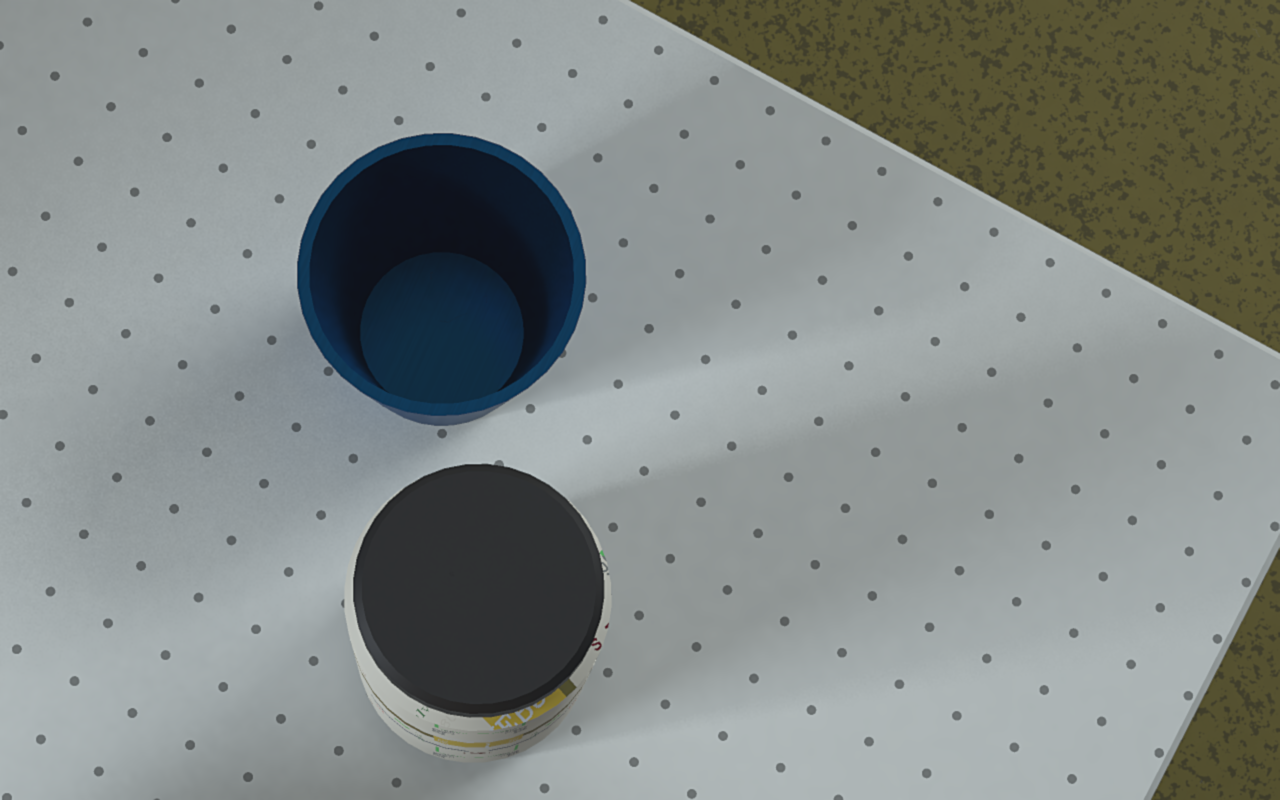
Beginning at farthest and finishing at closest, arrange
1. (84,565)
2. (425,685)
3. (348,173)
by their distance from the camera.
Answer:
(84,565) > (348,173) > (425,685)

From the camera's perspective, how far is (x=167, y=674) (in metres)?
0.866

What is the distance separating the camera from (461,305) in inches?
34.75

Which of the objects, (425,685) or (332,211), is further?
(332,211)

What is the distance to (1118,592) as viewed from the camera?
88.4 centimetres

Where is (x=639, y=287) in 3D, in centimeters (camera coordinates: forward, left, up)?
(89.0, 0.0, 3.0)

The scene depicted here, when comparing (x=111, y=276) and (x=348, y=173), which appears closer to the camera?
(x=348, y=173)

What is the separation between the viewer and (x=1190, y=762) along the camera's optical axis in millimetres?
1488

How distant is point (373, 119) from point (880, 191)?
13.7cm

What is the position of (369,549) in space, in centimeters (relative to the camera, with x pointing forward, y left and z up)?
(73.6, 5.9, -3.3)

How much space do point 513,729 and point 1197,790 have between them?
782 mm

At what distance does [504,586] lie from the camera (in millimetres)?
736

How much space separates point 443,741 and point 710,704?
10.0 centimetres

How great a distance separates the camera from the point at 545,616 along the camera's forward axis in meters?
0.735

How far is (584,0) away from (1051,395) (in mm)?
164

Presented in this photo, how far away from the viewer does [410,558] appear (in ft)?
2.414

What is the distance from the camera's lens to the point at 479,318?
0.882 metres
